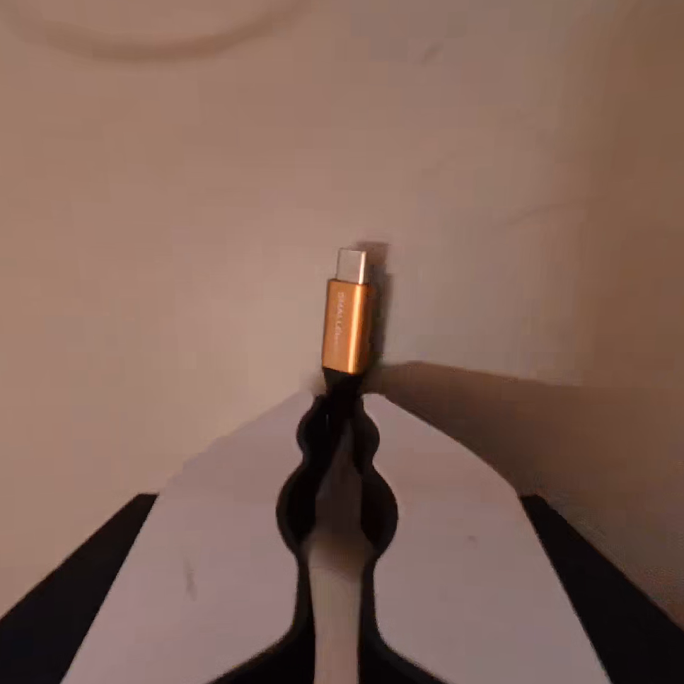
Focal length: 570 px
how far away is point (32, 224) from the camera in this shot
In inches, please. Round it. 6 in.
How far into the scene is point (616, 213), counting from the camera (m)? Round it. 0.13 m.
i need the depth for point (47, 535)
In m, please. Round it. 0.18 m.
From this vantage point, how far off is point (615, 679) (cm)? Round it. 6 cm.
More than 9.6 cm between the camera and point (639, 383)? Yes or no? Yes.
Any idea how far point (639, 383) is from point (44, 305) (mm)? 157 mm.
